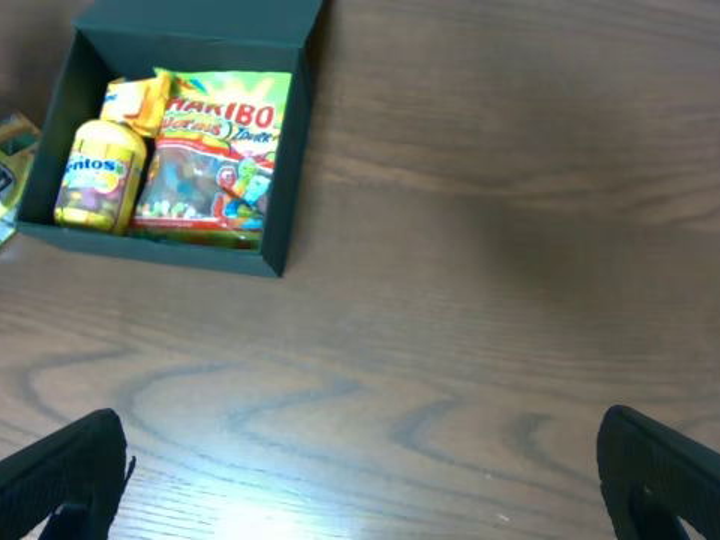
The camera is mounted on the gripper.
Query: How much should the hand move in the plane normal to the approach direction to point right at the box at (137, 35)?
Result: 0.185 metres left and 0.081 metres up
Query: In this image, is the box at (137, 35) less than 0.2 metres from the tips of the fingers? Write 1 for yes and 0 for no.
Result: 0
